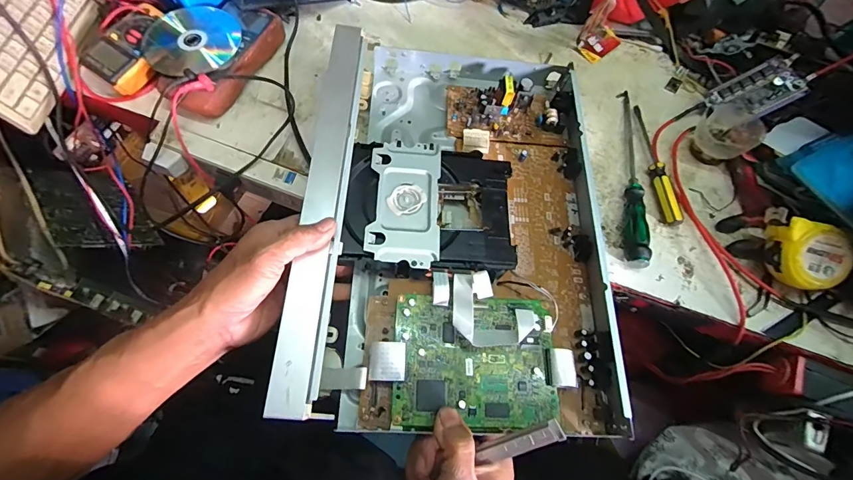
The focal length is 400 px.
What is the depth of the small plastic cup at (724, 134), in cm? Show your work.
Opposite edges: (697, 159), (751, 113)
True span parallel to the image plane ≈ 8.6 cm
Span in pixels = sqrt((751 - 697)^2 + (159 - 113)^2) = 71 px
Distance from the camera = focal length * true span / span in pixels = 400 * 8.6 / 71 = 48.5 cm
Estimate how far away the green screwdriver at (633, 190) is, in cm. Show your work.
Opposite edges: (619, 94), (638, 268)
True span parallel to the image plane ≈ 20.7 cm
Span in pixels = sqrt((638 - 619)^2 + (268 - 94)^2) = 175 px
Distance from the camera = focal length * true span / span in pixels = 400 * 20.7 / 175 = 47.3 cm
